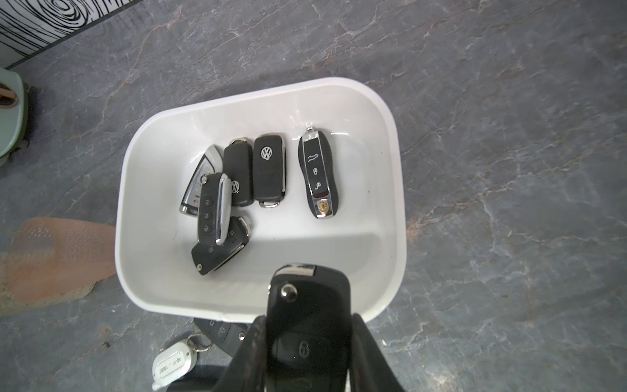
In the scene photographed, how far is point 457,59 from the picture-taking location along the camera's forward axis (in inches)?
7.98

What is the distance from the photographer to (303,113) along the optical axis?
0.199 meters

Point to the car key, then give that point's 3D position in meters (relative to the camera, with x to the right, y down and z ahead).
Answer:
(306, 296), at (0.000, 0.035, 0.082)

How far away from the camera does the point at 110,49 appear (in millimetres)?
339

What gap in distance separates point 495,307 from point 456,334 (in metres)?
0.036

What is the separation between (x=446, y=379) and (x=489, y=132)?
194mm

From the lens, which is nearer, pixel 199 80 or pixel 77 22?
pixel 199 80

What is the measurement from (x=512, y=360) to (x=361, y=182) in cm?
17.2

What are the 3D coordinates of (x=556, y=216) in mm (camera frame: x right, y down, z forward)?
(194, 15, 170)

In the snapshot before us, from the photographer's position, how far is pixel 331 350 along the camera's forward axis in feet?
0.262

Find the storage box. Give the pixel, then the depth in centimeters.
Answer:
(386, 142), 15.4 centimeters

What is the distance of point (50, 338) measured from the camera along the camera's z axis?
299 mm

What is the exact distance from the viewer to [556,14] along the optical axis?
0.186m

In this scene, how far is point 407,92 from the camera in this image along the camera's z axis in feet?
0.692

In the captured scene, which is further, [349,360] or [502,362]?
[502,362]

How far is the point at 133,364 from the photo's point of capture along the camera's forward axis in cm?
25.8

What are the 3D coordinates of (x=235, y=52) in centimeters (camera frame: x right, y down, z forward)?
(-9.0, -16.6, 27.4)

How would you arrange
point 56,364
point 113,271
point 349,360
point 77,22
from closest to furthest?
1. point 349,360
2. point 113,271
3. point 56,364
4. point 77,22

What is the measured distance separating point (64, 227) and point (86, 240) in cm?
2.1
